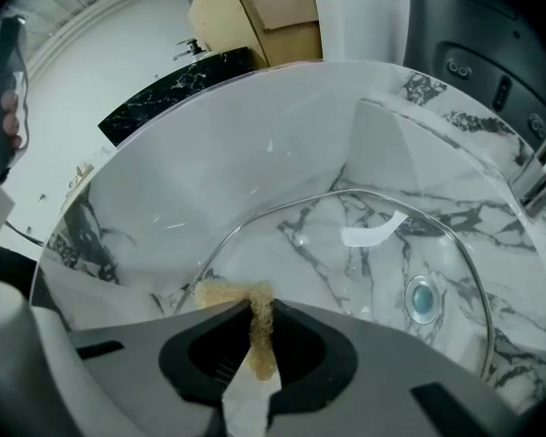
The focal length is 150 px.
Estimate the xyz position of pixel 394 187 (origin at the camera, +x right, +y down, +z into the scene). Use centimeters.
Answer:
(14.3, -3.7, 15.1)

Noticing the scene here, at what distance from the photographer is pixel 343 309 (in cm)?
13.8

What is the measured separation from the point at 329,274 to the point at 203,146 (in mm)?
172

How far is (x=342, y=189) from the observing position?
22.4 cm

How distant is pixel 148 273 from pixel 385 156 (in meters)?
0.282

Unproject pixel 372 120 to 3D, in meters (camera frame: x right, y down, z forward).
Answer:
(0.105, -0.102, 0.128)

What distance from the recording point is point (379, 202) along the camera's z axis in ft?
0.605

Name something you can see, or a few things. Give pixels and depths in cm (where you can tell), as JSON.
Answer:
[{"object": "lid", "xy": [366, 259], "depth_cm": 16.3}, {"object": "sponge", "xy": [215, 293]}]

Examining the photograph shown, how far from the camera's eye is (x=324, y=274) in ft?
0.529

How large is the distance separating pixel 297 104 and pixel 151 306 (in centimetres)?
25.7

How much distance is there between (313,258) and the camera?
0.173 metres

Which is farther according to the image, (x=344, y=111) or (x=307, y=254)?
(x=307, y=254)

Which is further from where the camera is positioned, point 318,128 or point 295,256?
point 295,256

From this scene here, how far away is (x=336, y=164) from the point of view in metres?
0.188

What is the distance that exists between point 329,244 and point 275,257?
0.069 meters

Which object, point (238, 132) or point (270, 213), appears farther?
point (270, 213)

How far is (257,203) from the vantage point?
14.9 centimetres

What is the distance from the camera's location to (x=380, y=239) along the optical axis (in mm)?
174
